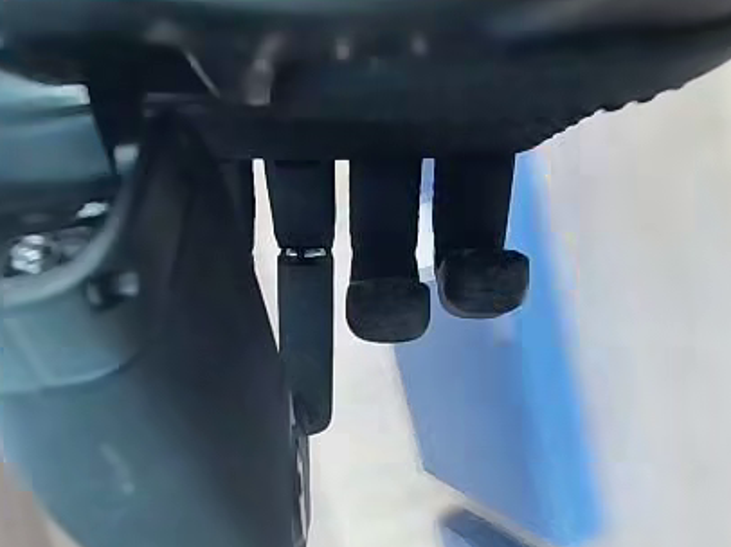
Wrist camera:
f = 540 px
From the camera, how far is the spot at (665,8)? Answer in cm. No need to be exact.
5 centimeters.
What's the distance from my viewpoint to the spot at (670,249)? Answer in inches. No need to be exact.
9 inches.
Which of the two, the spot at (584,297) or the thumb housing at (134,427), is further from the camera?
The spot at (584,297).
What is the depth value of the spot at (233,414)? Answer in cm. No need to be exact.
7 centimeters.
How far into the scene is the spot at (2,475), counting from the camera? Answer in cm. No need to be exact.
41 centimeters.
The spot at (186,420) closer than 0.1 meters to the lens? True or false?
True.
